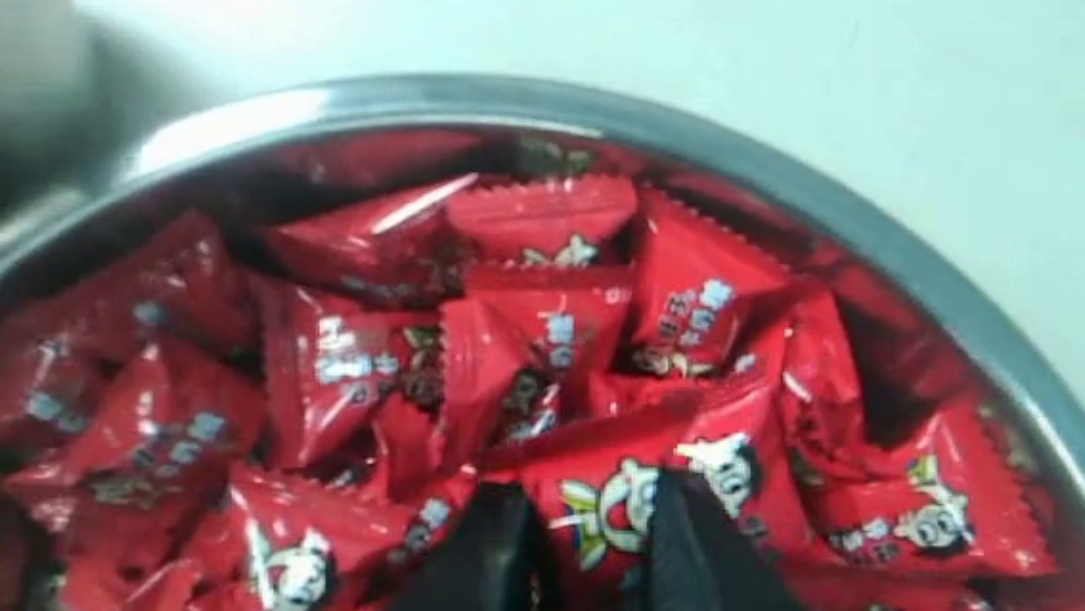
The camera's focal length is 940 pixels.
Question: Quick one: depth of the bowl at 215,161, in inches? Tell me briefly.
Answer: Seen from the camera, the bowl at 215,161 lies at a depth of 5.9in.

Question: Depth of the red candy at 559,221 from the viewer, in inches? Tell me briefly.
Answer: The distance from the camera to the red candy at 559,221 is 6.0in.

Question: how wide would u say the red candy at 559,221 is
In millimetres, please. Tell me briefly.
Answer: To grasp the red candy at 559,221, the gripper must open about 13mm.

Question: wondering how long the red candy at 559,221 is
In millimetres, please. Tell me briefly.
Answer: The physical length of the red candy at 559,221 comes to roughly 28mm.

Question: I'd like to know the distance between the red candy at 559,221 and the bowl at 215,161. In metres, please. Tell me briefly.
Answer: Measured point to point, the red candy at 559,221 and the bowl at 215,161 are 0.055m apart.

